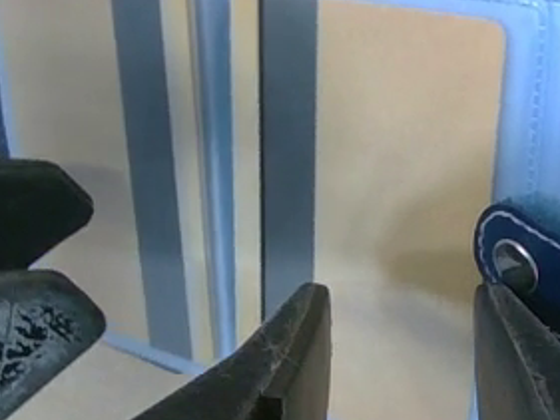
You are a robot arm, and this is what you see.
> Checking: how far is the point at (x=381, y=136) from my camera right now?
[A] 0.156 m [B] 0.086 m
A
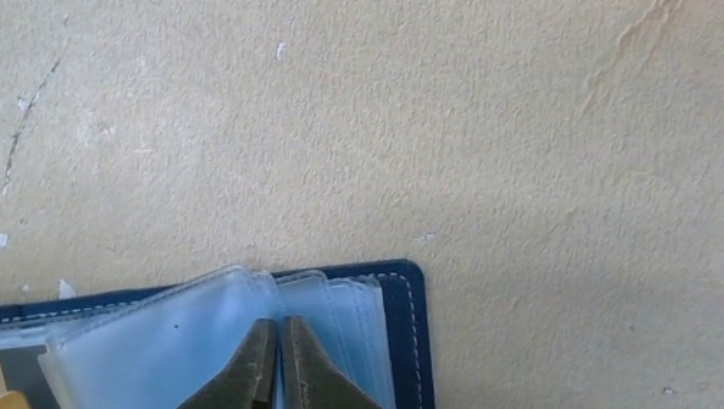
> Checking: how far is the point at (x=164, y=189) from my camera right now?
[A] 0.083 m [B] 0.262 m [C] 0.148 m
C
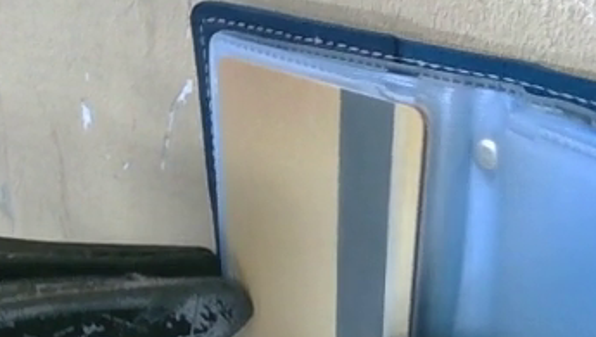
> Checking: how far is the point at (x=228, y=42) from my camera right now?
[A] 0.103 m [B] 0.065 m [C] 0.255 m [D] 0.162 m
D
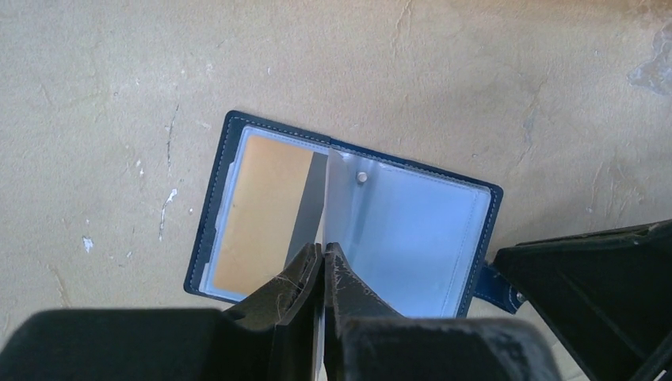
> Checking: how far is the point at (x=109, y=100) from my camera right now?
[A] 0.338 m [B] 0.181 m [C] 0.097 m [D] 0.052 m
B
